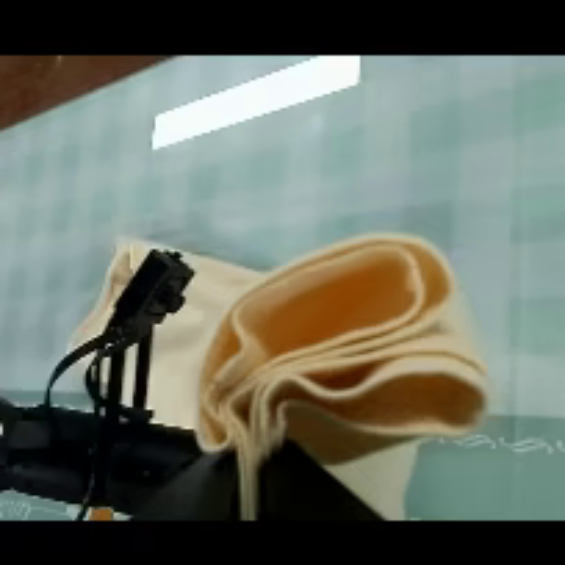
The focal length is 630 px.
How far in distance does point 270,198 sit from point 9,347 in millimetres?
413

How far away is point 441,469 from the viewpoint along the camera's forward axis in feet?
1.411

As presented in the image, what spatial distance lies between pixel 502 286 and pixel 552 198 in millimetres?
65

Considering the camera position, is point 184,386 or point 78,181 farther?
point 78,181

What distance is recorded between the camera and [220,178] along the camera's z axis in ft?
2.027

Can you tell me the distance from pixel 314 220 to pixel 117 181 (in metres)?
0.281

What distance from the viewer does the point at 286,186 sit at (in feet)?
1.861

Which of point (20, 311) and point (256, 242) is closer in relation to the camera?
point (256, 242)

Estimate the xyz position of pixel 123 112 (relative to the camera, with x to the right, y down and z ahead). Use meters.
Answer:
(-0.183, -0.195, 0.734)

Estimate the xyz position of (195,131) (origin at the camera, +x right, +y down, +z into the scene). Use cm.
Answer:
(-8.9, -15.4, 65.4)

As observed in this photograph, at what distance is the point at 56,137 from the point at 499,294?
60.2 centimetres

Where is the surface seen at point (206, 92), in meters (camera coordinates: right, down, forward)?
(-0.078, -0.193, 0.656)

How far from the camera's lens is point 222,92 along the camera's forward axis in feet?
2.106

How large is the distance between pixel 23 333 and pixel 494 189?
1.866ft

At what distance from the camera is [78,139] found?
0.776 meters

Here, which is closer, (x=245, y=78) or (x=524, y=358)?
(x=524, y=358)

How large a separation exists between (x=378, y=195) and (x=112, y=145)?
363 millimetres

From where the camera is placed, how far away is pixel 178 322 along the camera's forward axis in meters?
0.578

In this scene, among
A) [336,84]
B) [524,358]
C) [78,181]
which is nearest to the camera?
[524,358]

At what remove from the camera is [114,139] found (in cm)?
73.3

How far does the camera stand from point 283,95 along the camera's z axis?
59.3 cm

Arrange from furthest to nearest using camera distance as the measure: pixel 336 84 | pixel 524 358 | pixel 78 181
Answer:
1. pixel 78 181
2. pixel 336 84
3. pixel 524 358

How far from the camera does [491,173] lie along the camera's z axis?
0.460 metres
